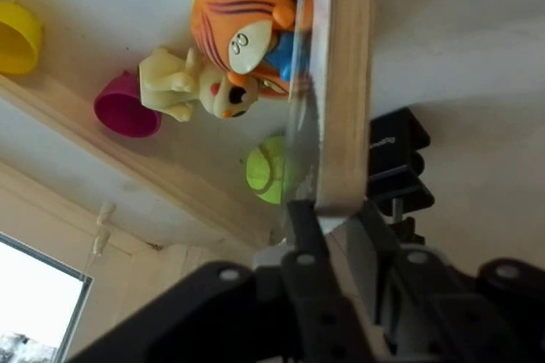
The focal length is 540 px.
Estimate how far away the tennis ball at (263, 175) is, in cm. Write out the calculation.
Real size ≈ 5.6 cm
Edges: (261, 198), (268, 138)
Apparent size = sqrt((268 - 261)^2 + (198 - 138)^2) = 60 px
Depth = focal length * real size / apparent size = 540 * 5.6 / 60 = 50.4 cm
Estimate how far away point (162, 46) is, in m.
0.451
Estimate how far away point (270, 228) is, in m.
0.653
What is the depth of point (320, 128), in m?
0.157
